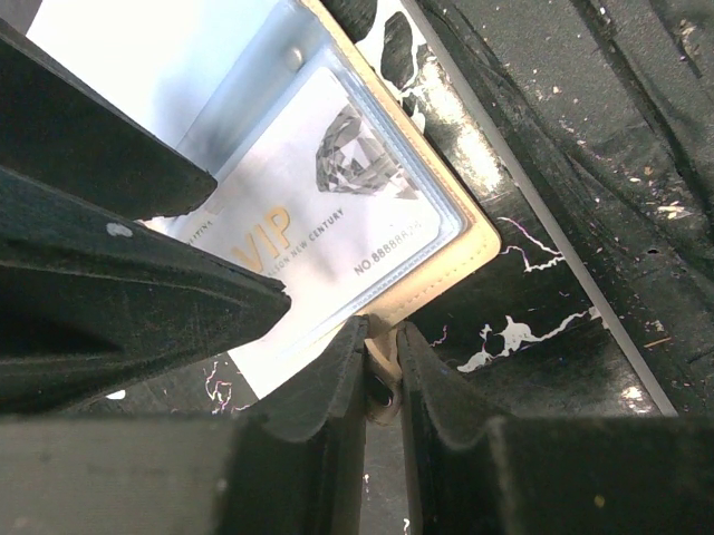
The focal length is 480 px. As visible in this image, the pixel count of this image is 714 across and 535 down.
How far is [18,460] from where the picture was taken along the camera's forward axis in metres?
0.03

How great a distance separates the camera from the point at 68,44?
0.18 m

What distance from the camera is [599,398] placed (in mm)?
128

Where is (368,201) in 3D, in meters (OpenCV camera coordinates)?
(0.004, -0.019, 0.136)

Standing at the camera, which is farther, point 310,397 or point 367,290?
point 367,290

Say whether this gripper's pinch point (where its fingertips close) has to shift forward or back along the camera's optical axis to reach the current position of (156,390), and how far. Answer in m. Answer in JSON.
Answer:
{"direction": "forward", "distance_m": 0.068}

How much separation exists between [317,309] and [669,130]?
10.7 centimetres

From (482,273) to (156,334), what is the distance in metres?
0.08

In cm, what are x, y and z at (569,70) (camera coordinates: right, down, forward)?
(5.4, -5.0, 11.8)

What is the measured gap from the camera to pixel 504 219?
0.13 m

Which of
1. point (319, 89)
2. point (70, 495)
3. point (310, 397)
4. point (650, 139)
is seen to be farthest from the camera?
point (319, 89)

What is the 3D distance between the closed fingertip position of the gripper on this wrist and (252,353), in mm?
50

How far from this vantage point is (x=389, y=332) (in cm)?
14.8

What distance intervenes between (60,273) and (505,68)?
0.11 metres

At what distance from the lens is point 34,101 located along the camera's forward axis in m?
0.12

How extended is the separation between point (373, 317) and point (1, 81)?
10.8 cm

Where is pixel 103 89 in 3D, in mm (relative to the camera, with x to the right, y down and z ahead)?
(-88, -62, 174)

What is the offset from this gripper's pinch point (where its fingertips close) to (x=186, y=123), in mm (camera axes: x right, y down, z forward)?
(-63, -66, 10)

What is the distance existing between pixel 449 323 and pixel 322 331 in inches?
1.59

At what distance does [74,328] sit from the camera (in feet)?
0.28

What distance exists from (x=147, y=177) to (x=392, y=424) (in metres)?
0.11

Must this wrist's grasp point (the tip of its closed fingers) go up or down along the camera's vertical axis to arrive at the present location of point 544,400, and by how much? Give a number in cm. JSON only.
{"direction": "down", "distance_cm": 2.0}

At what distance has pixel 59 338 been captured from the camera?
0.277 feet

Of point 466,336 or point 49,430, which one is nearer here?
point 49,430

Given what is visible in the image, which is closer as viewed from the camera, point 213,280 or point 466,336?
point 213,280

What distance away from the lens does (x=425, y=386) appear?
0.09 m

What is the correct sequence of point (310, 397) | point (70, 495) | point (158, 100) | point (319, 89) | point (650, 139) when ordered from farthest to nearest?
point (158, 100)
point (319, 89)
point (650, 139)
point (310, 397)
point (70, 495)
